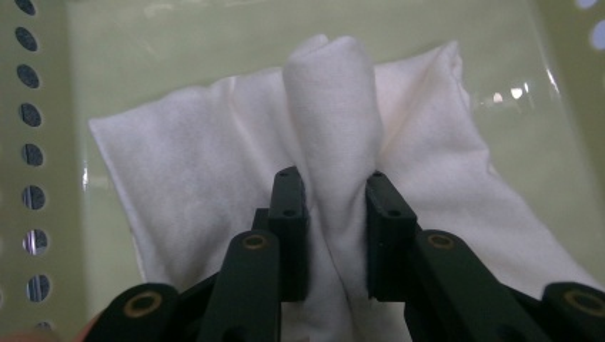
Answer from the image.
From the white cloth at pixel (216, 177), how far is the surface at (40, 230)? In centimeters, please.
It comes to 6.3 centimeters.
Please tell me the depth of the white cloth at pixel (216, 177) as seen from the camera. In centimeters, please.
The white cloth at pixel (216, 177) sits about 10.4 centimeters away.
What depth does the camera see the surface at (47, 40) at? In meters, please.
0.124 meters from the camera.
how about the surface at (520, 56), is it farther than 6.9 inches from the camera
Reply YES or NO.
NO
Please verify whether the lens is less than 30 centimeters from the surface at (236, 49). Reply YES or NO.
YES
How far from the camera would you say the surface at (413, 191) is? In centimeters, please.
It's about 9.5 centimeters away.
